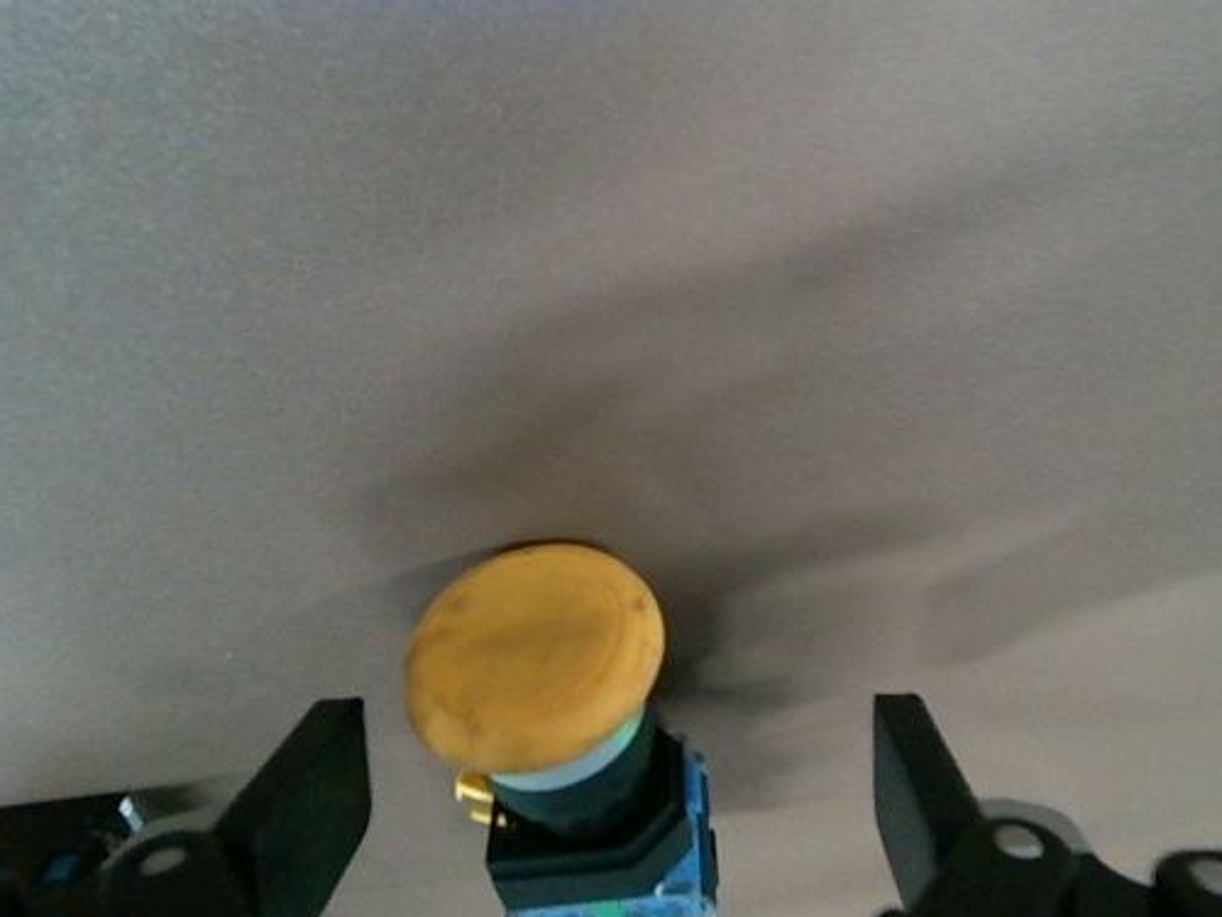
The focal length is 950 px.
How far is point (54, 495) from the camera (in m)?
0.145
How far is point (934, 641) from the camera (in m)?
0.168
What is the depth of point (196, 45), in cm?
11.1
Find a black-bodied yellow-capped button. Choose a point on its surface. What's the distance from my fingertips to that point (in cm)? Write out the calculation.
Where the fingertips would meet: pixel (620, 720), depth ≈ 16.4 cm
Black-bodied yellow-capped button: pixel (541, 666), depth ≈ 13.3 cm
Ahead = object depth - fingertip depth = 13.3 - 16.4 = -3.1 cm
Right of the fingertips ≈ -0.9 cm
Down from the fingertips ≈ -1.9 cm
Total distance = √(ahead² + right² + down²) = √((-3.1)² + (-0.9)² + (-1.9)²) = 3.7 cm
